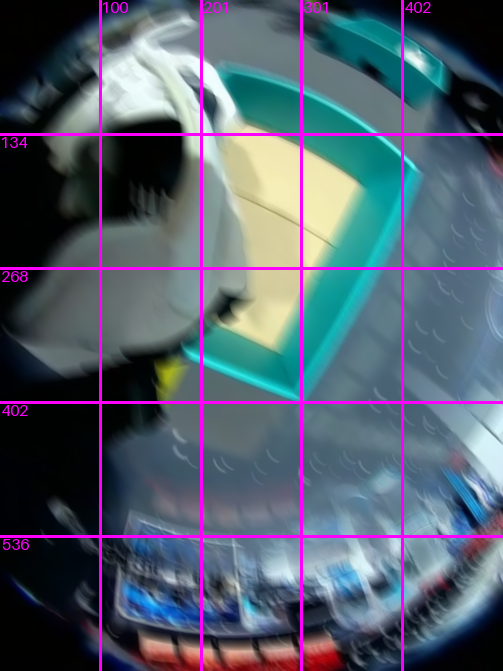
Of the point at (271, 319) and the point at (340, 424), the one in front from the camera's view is the point at (271, 319).
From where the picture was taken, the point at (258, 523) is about 668 millimeters away.
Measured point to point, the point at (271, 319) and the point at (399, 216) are 257 millimeters apart.
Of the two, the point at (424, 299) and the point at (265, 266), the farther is the point at (424, 299).
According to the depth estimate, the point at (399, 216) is 206 millimeters from the camera.
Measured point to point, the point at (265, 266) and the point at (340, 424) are 401 millimeters apart.
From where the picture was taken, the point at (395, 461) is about 613 millimeters away.
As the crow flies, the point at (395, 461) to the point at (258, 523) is 583 millimeters.
